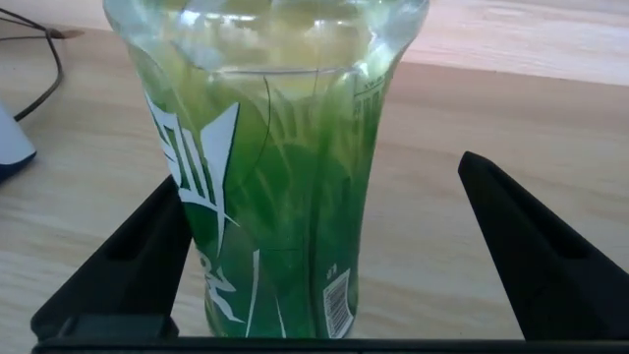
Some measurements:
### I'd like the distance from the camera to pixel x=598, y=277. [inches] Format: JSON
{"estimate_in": 2.7}

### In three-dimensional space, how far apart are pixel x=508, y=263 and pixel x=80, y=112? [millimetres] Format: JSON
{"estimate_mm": 380}

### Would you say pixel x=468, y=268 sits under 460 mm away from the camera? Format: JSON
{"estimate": true}

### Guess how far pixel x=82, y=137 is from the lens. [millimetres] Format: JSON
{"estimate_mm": 289}

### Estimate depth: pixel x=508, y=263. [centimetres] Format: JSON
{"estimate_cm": 9.2}

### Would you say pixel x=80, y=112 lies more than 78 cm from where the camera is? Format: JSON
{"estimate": false}

